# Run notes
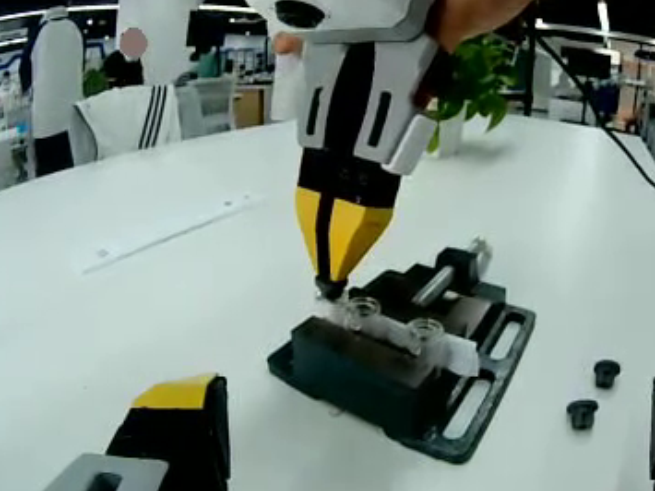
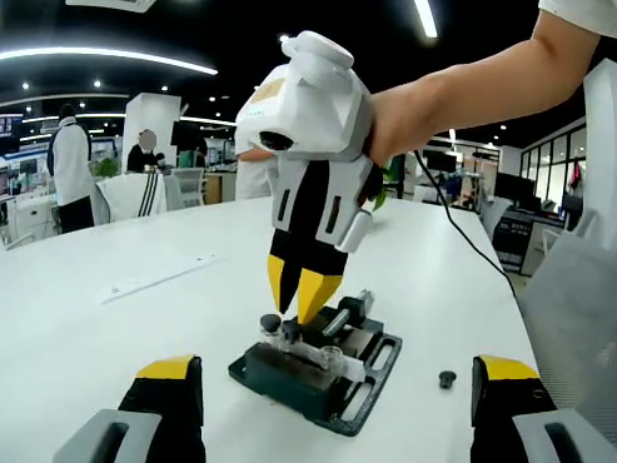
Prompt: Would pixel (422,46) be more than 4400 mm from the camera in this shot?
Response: nope

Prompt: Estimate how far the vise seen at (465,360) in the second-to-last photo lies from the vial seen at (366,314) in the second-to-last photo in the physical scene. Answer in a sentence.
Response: In the real scene, the vial seen at (366,314) in the second-to-last photo and the vise seen at (465,360) in the second-to-last photo are separated by 61 mm, point to point.

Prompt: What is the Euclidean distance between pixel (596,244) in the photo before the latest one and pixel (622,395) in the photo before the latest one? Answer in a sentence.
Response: The Euclidean distance from pixel (596,244) in the photo before the latest one to pixel (622,395) in the photo before the latest one measures 275 mm.

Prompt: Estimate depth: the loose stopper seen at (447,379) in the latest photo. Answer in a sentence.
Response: The range from the camera to the loose stopper seen at (447,379) in the latest photo is 211 mm.

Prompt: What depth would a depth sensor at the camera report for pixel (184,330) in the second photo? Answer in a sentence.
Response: Pixel (184,330) in the second photo appears at a camera distance of 300 mm.

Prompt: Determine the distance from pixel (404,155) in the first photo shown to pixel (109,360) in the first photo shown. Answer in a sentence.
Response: The distance of pixel (404,155) in the first photo shown from pixel (109,360) in the first photo shown is about 260 mm.

